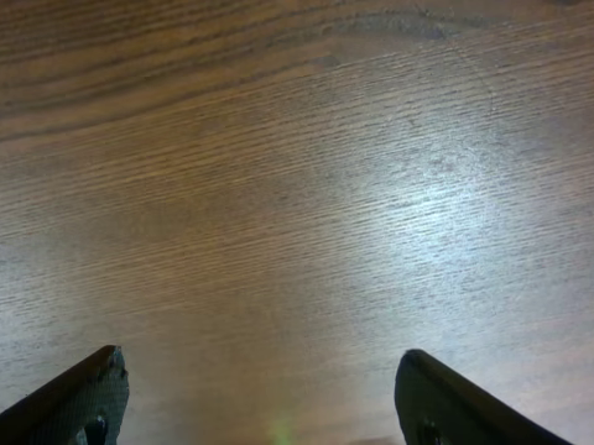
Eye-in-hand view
How much distance separates the camera from pixel (522,225) (inches)? 8.7 inches
Which is further off, pixel (71,351) or pixel (517,391)? pixel (517,391)
Say the depth of pixel (88,365). (in inches) 3.0 inches
How far off is pixel (371,266) from pixel (522,225) (inches)? 3.2 inches
Which is nearer in depth, pixel (371,266) or pixel (188,114)? pixel (188,114)
